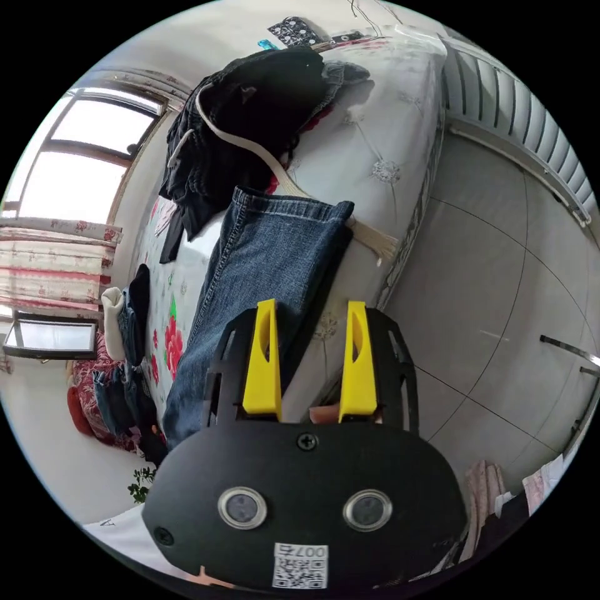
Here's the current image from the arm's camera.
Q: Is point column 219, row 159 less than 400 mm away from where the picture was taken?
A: Yes.
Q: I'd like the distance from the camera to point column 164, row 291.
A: 460 mm.
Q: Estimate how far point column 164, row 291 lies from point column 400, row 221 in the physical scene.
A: 627 mm.
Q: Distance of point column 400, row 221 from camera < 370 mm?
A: Yes.
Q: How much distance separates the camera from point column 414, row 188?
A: 141 mm.
